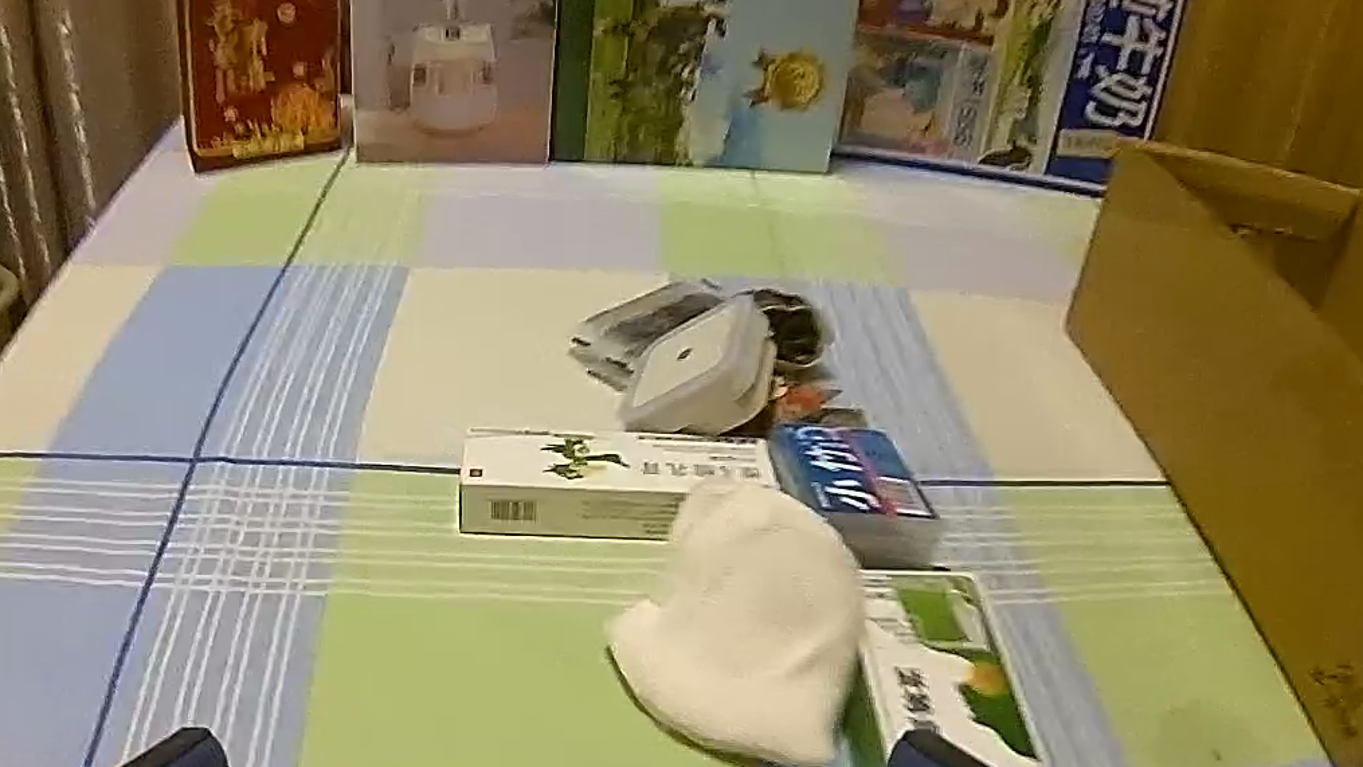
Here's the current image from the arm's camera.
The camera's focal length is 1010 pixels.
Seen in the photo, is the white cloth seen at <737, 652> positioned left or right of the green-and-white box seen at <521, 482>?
right
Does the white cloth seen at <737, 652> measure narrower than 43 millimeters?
No
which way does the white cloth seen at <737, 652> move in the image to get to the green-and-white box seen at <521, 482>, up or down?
up
